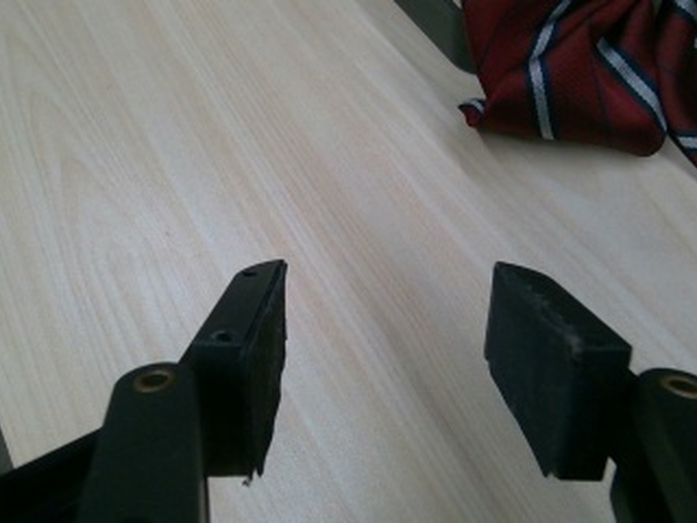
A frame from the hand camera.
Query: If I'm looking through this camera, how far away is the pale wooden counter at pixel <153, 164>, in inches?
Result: 8.0 inches
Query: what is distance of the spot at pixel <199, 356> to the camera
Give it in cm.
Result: 7.0 centimetres
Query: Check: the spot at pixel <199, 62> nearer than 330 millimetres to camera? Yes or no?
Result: yes
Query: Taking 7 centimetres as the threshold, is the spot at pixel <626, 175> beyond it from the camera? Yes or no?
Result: yes
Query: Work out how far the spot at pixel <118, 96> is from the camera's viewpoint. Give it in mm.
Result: 214 millimetres
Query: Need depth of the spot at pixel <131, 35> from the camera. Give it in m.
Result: 0.221 metres
